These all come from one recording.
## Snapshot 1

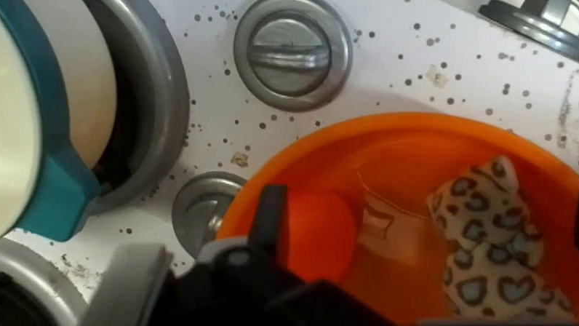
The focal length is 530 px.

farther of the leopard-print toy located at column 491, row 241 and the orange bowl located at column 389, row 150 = orange bowl
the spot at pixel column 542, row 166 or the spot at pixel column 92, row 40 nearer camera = spot at pixel column 542, row 166
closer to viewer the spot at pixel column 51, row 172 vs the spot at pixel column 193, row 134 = spot at pixel column 51, row 172
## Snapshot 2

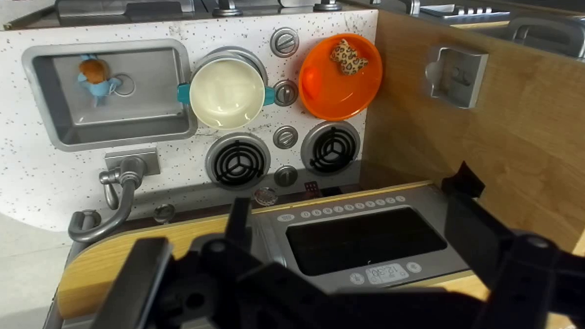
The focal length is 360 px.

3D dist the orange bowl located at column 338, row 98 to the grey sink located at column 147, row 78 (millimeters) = 366
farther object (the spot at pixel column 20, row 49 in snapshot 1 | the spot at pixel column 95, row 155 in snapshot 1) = spot at pixel column 95, row 155 in snapshot 1
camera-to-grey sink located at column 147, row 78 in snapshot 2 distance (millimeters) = 677
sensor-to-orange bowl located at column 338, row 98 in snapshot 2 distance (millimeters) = 709
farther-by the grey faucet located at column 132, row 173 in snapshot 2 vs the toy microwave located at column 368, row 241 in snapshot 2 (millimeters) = 163
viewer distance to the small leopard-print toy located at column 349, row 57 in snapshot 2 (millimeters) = 669
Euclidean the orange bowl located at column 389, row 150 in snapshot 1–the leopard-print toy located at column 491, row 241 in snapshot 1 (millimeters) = 55
